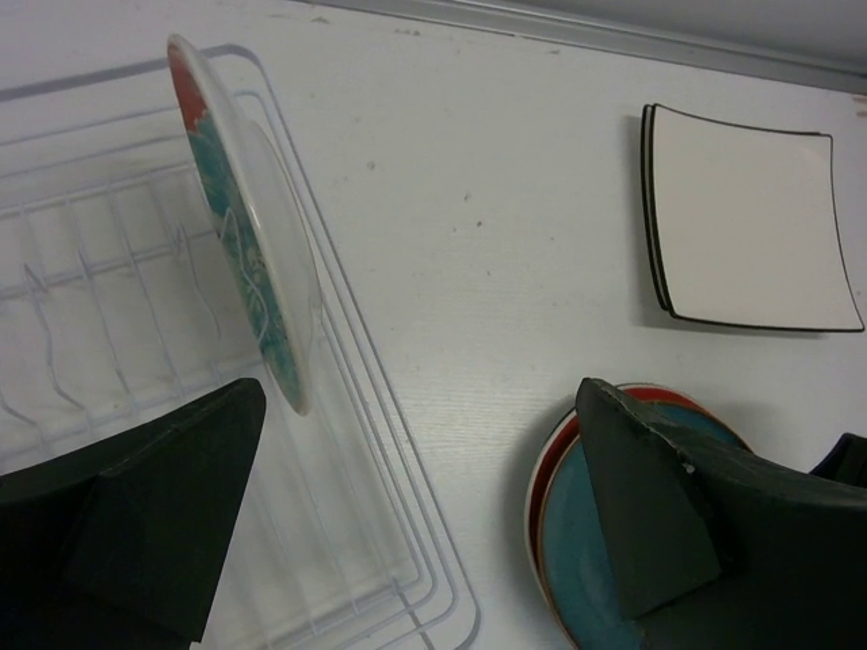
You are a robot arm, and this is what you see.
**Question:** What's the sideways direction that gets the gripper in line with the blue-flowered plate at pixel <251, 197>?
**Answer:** Left.

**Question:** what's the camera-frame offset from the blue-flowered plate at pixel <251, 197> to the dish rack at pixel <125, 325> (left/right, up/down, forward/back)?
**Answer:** 0.158 meters to the left; 0.048 meters down; 0.181 meters forward.

